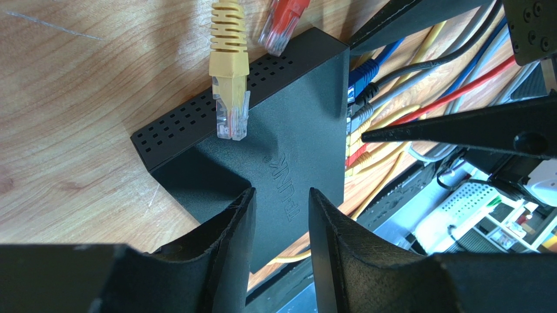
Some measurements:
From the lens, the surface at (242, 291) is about 10.2cm away.
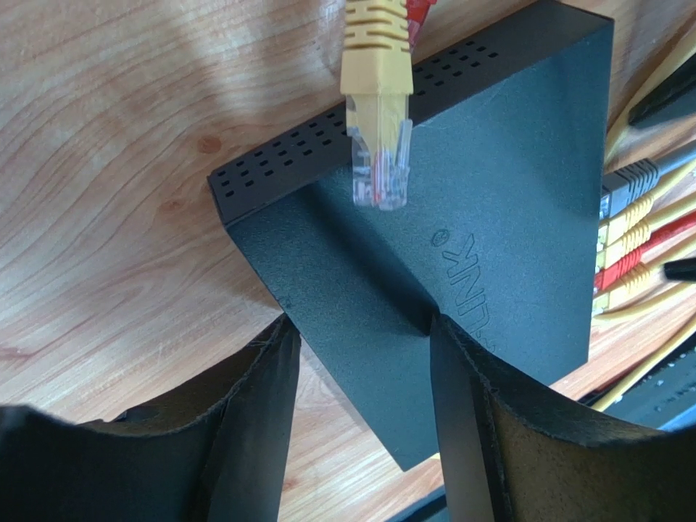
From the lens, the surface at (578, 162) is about 12.9cm away.
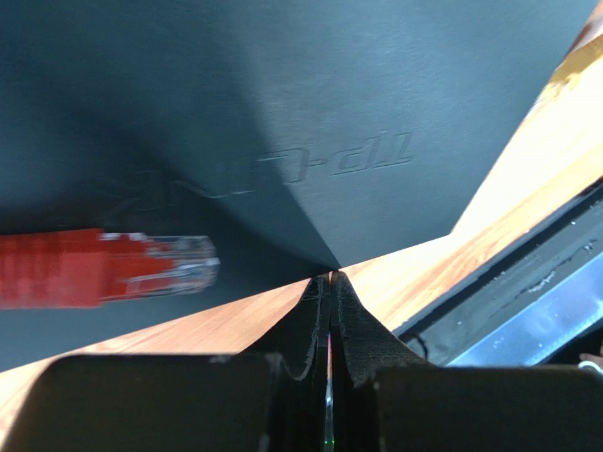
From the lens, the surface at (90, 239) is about 9.1cm away.
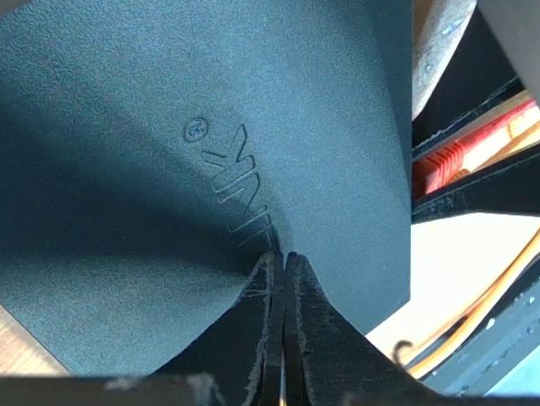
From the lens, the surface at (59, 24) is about 8.7cm away.
